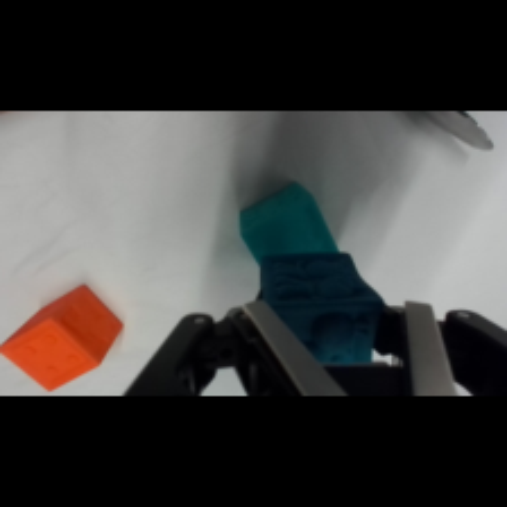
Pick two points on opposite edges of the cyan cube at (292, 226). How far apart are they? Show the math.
Real size ~ 5.3 cm
Endpoints: (250, 248), (321, 212)
Apparent size = sqrt((321 - 250)**2 + (248 - 212)**2) = 80 px
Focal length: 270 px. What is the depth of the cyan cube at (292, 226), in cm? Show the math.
Distance = focal length * real size / apparent size = 270 * 5.3 / 80 = 17.9 cm
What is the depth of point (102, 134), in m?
0.20
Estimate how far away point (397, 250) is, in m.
0.25
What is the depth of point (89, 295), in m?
0.24
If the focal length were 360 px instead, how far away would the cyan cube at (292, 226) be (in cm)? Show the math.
Distance = focal length * real size / apparent size = 360 * 5.3 / 80 = 23.9 cm
